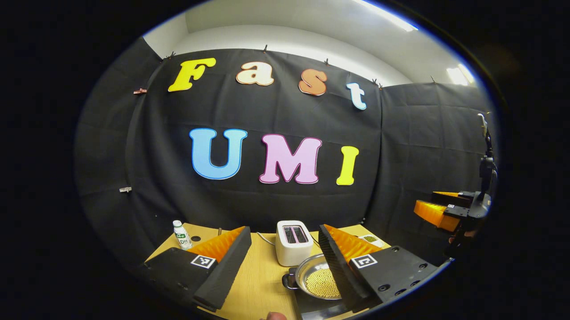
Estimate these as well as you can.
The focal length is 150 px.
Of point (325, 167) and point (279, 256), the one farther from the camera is point (325, 167).
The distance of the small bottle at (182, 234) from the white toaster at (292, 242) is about 44.6 cm.
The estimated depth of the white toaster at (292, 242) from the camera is 44.7 cm.
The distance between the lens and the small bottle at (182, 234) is 39.7 cm.
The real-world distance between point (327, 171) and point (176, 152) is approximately 96.5 cm.
